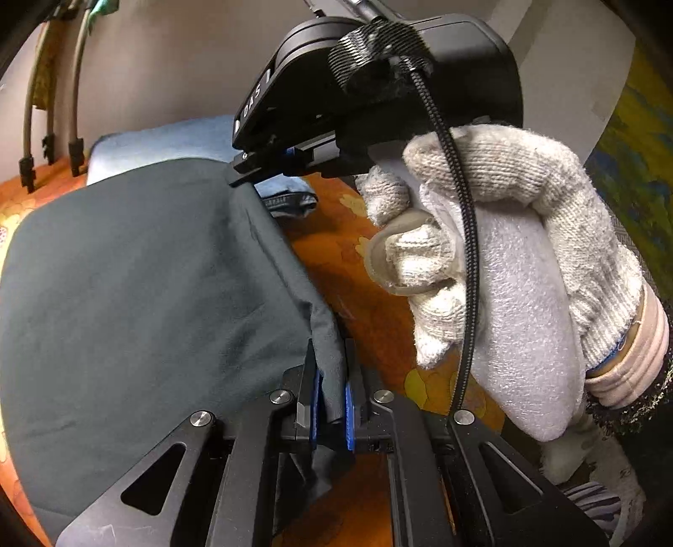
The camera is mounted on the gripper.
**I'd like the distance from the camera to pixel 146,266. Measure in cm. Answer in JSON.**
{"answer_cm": 12.4}

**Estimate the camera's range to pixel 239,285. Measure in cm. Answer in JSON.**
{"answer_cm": 13.3}

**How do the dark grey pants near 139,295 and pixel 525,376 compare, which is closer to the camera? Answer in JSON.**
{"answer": "pixel 525,376"}

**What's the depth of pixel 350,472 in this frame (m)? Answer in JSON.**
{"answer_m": 0.132}

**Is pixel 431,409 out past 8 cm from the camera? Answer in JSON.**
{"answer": true}

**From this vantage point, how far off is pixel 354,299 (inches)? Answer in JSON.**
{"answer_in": 9.8}

